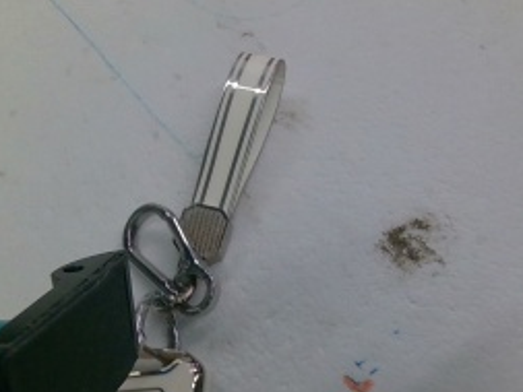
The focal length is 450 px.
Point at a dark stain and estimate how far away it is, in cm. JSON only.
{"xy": [404, 242], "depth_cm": 16.2}
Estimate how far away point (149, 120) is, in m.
0.18
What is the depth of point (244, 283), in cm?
15.1
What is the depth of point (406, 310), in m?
0.15
